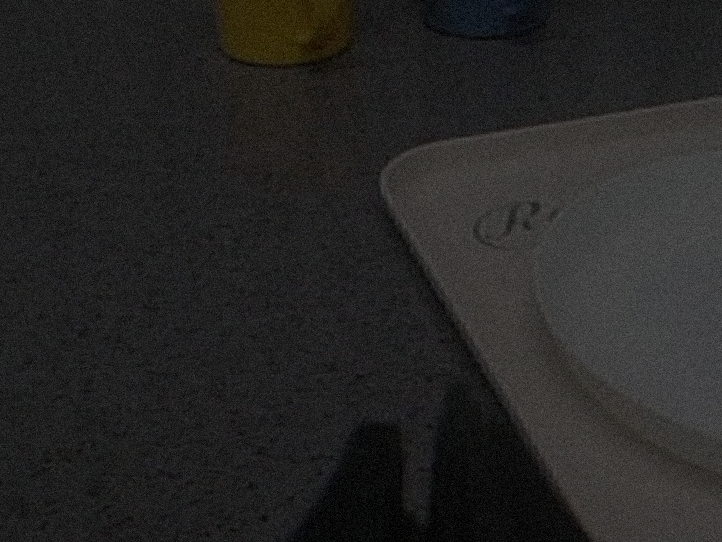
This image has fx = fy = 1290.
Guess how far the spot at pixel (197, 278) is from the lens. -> 0.454 meters
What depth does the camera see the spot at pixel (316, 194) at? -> 0.508 meters
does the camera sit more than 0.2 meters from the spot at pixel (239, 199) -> yes
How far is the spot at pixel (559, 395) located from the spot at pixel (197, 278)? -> 0.140 meters
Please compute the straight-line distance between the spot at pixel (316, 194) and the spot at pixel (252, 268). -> 0.060 meters
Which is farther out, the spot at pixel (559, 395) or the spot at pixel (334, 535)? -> the spot at pixel (559, 395)
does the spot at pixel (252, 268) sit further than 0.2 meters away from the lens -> yes
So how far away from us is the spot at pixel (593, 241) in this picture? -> 0.438 meters
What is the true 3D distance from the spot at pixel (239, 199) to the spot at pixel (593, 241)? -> 0.145 meters
